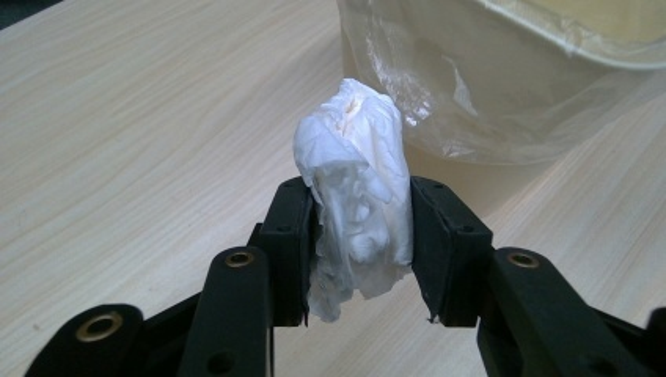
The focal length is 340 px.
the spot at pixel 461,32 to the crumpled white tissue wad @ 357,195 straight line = 0.082 m
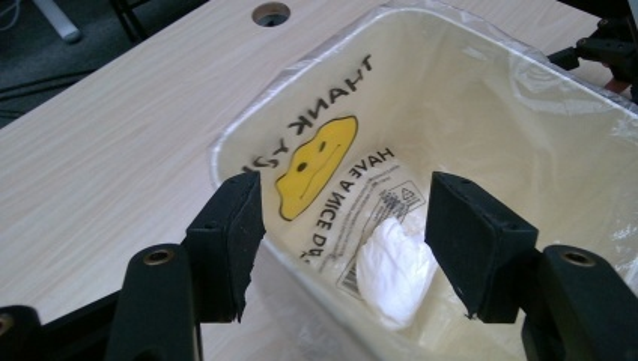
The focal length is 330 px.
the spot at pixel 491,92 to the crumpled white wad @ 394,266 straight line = 0.142 m
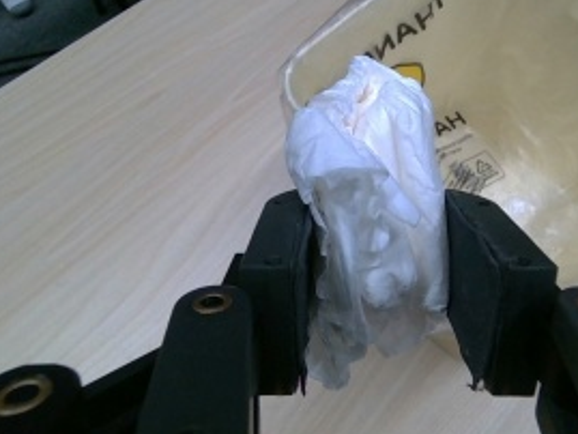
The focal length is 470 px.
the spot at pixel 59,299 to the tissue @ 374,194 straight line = 0.298 m
